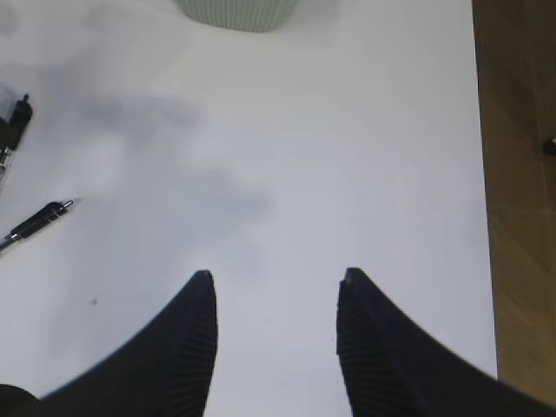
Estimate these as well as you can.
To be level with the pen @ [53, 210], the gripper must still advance 25.9 centimeters.
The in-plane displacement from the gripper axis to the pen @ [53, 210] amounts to 20.0 centimeters to the left and 10.6 centimeters down.
